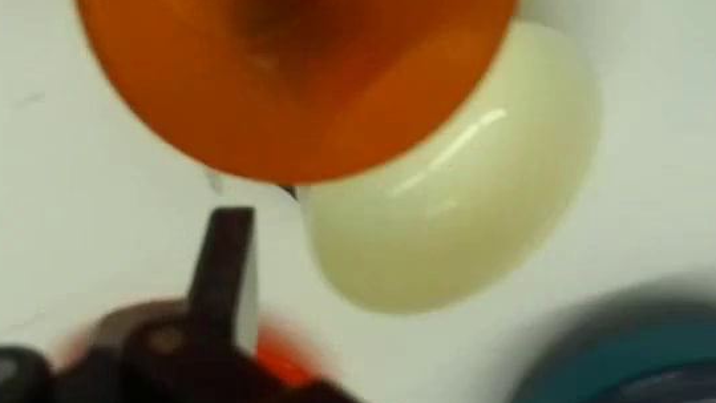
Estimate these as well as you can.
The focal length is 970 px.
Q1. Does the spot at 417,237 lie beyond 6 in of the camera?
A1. Yes.

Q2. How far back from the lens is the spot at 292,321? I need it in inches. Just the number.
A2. 12.4

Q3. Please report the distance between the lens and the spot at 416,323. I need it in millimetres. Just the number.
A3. 320

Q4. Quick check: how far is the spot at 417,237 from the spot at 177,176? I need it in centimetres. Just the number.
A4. 7.3

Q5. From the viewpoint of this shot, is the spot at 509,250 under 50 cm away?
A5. Yes.

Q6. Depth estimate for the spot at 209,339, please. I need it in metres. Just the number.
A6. 0.118

